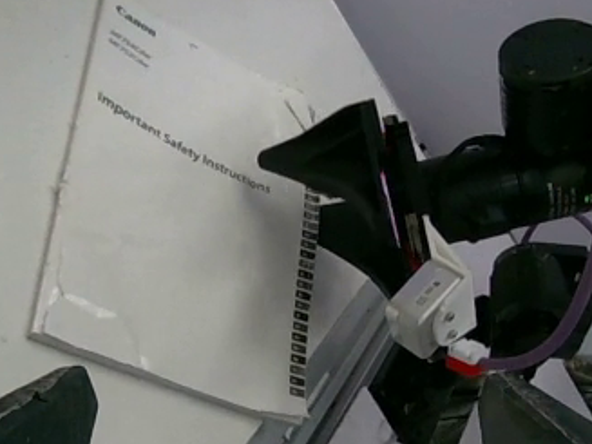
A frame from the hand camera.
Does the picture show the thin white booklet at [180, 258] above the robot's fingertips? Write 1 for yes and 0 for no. 1.
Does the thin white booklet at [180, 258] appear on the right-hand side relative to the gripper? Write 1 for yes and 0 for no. 0
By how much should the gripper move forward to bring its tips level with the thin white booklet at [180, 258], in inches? Close to 8.4 inches.
